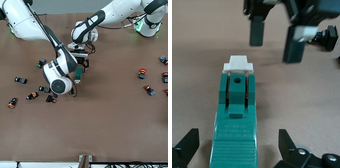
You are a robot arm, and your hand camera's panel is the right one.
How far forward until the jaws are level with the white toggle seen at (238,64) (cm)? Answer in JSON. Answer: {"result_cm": 1.7}
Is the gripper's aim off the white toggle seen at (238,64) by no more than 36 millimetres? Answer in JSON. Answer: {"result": false}
